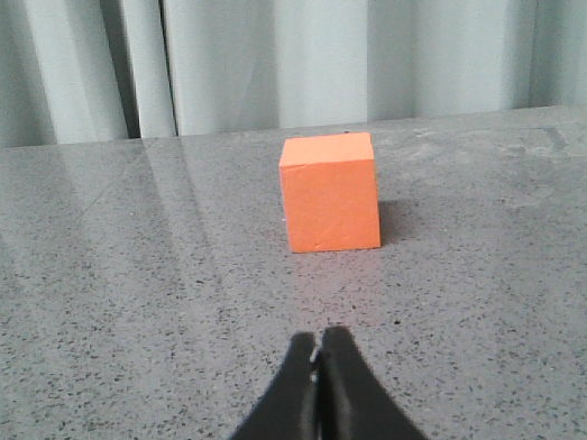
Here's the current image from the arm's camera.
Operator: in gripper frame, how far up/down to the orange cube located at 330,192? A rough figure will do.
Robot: It's 0.03 meters down.
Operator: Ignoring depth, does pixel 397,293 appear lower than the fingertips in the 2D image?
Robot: No.
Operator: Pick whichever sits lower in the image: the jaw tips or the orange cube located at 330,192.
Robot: In the image, the jaw tips appear lower than the orange cube located at 330,192.
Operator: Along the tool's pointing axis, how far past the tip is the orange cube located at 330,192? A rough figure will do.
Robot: Around 0.23 meters to go.
